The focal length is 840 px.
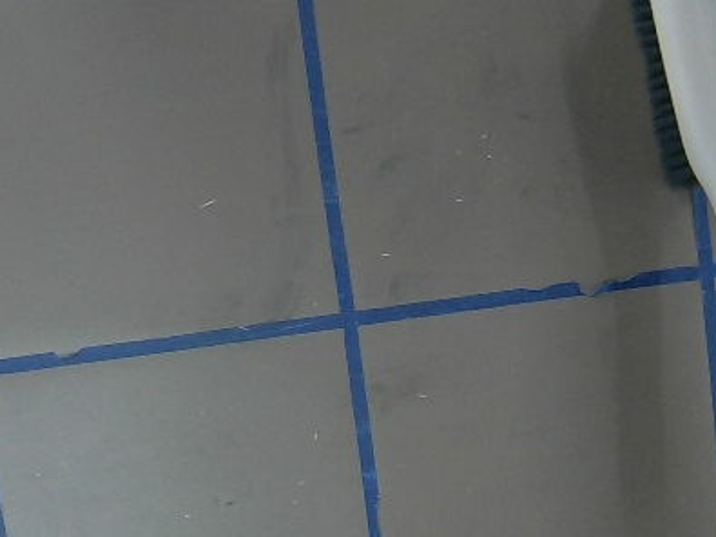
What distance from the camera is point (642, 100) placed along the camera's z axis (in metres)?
0.554

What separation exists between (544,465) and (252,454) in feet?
0.634

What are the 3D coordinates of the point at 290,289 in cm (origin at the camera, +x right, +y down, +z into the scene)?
(-4.3, 1.4, 54.2)

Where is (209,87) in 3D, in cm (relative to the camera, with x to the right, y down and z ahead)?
(-9.4, -11.4, 53.9)

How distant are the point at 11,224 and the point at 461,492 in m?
0.338

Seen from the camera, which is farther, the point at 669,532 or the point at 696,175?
the point at 669,532

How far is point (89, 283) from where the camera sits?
53.5 cm

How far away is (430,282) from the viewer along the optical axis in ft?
1.795

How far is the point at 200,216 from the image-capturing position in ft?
1.768

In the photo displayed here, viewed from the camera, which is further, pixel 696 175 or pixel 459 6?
pixel 459 6

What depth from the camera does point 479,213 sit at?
54.9 centimetres

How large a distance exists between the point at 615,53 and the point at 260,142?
236 millimetres

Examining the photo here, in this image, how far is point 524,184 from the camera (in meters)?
0.550

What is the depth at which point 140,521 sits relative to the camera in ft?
1.759

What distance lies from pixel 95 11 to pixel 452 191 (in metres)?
0.252

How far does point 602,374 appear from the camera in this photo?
0.553 meters

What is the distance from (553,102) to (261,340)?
0.797ft

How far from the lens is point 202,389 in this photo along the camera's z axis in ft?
1.767

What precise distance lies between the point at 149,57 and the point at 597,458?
0.390 meters

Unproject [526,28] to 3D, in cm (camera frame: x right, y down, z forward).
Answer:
(10.8, -15.3, 55.0)

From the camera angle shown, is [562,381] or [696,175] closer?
[696,175]
